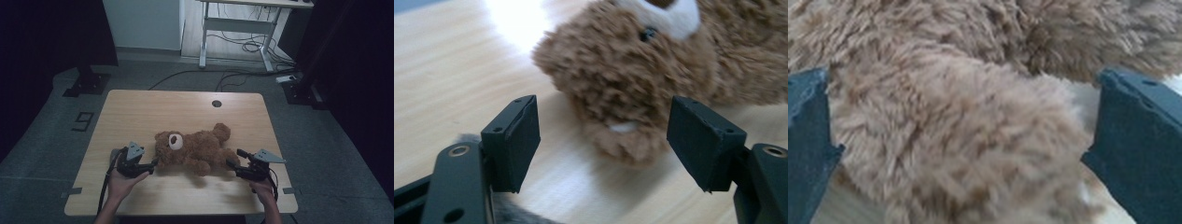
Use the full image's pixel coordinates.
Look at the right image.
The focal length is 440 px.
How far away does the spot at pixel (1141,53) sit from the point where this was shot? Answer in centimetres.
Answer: 21.4
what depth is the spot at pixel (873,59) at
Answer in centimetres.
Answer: 16.9
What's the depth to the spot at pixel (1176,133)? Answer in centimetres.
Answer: 8.0
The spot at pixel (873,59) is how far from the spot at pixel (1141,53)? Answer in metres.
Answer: 0.126
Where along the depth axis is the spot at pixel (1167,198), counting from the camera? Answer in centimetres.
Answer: 8.4
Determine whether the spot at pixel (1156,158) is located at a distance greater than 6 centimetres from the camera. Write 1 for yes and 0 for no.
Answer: 1
